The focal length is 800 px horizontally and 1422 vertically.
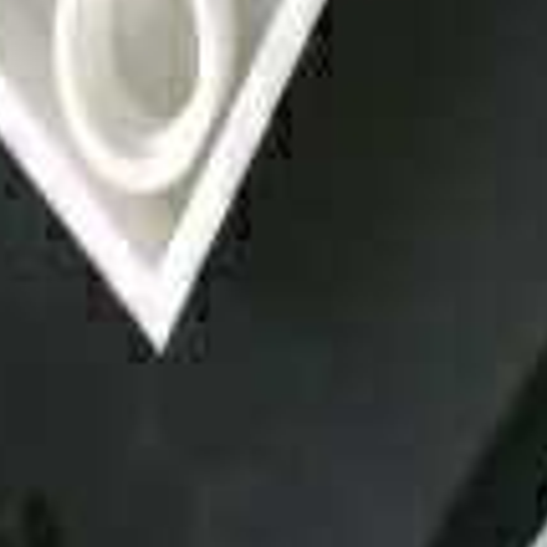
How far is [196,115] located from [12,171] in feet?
0.18

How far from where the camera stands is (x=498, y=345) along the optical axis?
19.2cm

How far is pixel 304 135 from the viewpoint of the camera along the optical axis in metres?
0.19

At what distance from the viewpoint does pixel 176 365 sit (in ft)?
0.66

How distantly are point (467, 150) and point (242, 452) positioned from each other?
0.07 metres

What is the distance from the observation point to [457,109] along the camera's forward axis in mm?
184

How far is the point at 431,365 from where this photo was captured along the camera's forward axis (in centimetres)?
19.5

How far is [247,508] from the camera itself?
0.20m

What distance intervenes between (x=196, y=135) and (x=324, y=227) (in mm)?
41

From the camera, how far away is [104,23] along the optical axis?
17.7cm

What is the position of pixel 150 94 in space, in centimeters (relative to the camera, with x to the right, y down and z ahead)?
(-2.8, -2.3, 18.5)

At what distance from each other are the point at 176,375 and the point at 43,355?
0.105 ft

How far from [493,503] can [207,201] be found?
86 mm

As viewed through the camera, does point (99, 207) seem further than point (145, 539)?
No

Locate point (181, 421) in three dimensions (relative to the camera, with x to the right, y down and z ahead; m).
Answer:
(-0.022, 0.020, 0.202)

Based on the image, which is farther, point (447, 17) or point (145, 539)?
point (145, 539)

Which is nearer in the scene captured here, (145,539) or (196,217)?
(196,217)

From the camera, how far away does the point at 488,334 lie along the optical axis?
192 mm

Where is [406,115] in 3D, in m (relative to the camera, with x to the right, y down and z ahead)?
(0.031, -0.021, 0.185)

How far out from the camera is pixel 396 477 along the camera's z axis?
7.87 inches
